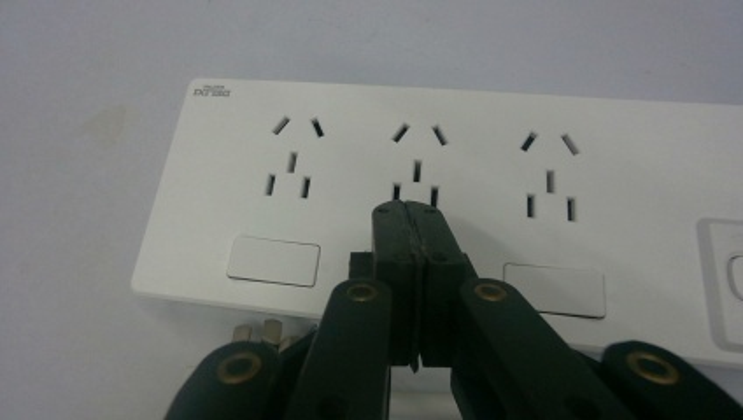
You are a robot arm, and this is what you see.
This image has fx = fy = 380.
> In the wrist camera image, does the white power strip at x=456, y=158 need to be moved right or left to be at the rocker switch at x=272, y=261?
left
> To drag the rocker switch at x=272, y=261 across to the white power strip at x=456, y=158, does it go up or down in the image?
up
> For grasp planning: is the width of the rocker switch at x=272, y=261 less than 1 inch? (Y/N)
Y
